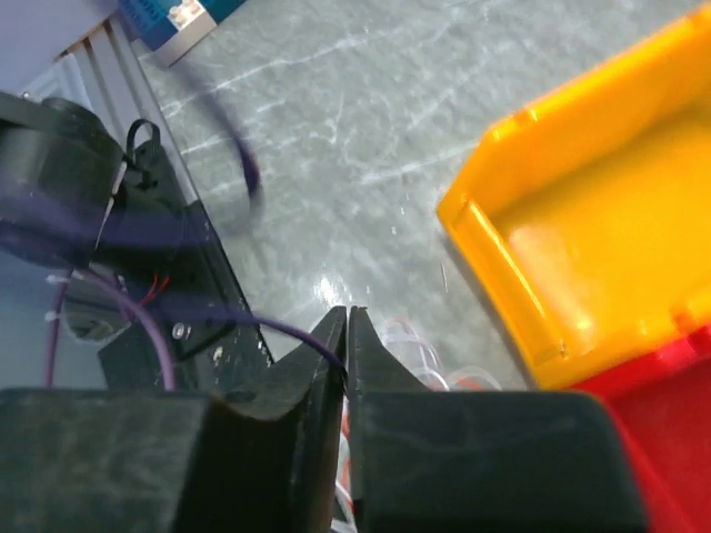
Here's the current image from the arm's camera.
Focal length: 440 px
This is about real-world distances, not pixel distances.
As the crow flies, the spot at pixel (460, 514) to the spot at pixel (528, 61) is 34 cm.
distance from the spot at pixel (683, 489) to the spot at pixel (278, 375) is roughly 23 cm
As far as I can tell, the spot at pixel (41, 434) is 3 cm from the camera.
